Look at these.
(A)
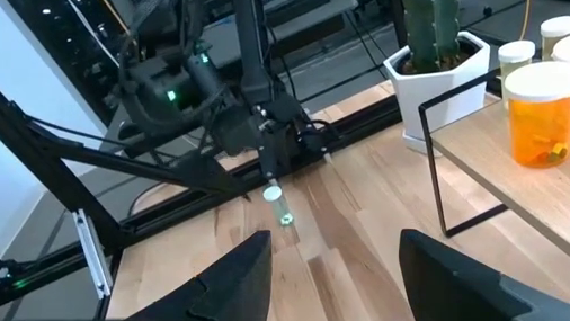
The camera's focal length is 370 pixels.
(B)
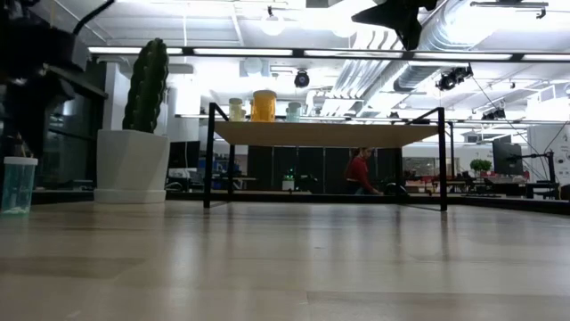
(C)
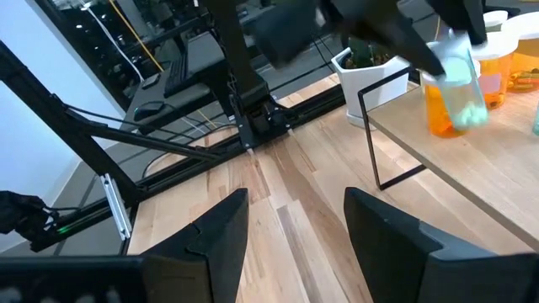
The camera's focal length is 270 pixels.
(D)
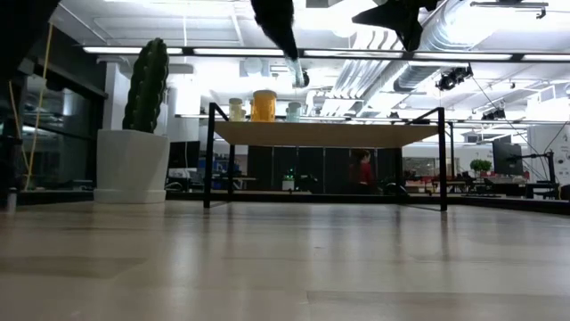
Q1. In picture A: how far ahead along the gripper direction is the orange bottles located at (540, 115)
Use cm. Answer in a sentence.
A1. The axial distance from the jaws to the orange bottles located at (540, 115) is 15.1 cm.

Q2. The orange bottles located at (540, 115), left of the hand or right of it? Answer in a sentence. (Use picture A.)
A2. Horizontally, the orange bottles located at (540, 115) are offset from the gripper to the right.

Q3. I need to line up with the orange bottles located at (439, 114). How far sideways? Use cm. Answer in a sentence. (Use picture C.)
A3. The sideways correction needed to align the end effector with the orange bottles located at (439, 114) is 15.0 cm right.

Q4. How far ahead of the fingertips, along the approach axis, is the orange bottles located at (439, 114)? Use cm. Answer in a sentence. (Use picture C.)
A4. Measured along the approach axis, the fingertips are short of the orange bottles located at (439, 114) by 16.6 cm.

